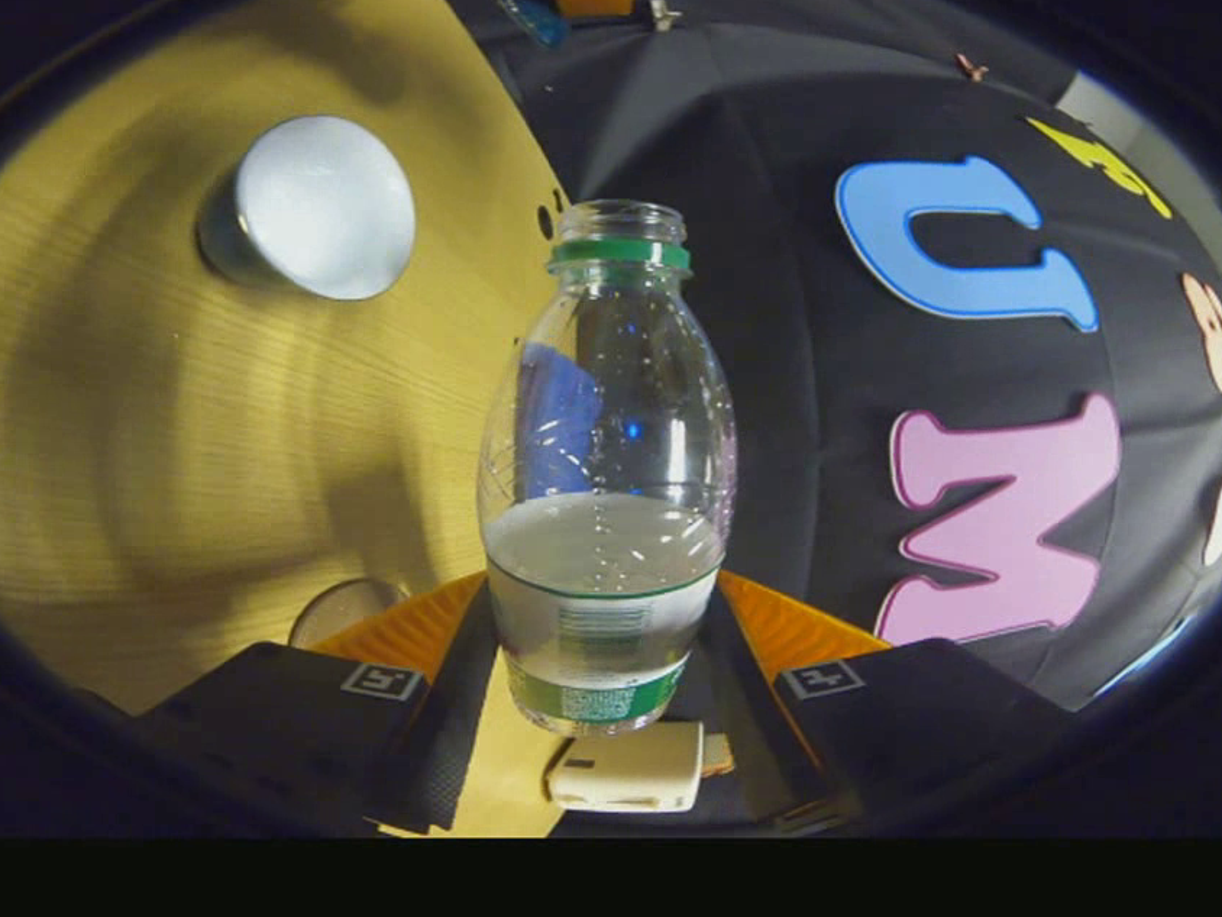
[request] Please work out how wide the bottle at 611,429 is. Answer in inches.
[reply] 2.3in.
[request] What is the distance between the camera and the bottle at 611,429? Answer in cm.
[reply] 9.6cm.
